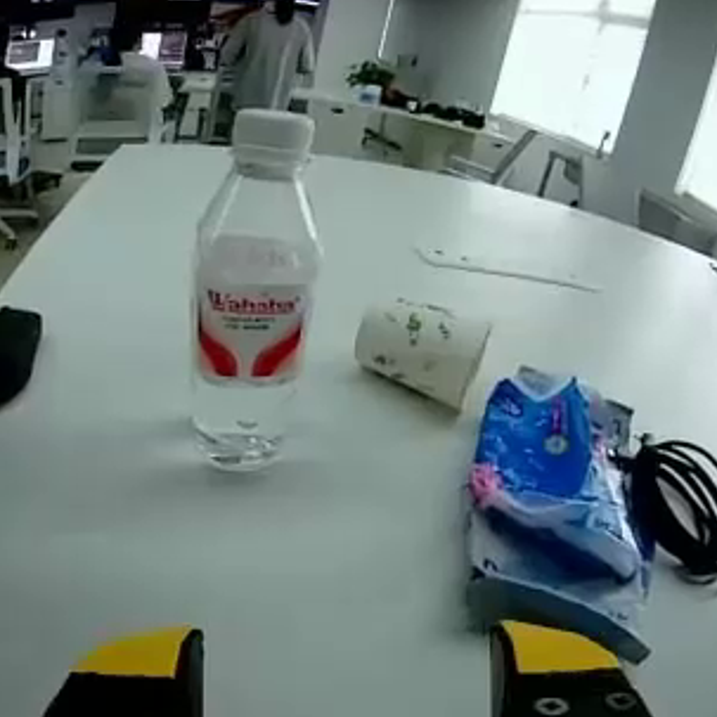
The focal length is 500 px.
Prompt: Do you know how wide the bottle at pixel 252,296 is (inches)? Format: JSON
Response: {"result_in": 2.0}

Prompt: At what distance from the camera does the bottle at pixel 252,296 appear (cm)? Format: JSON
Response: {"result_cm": 19.5}

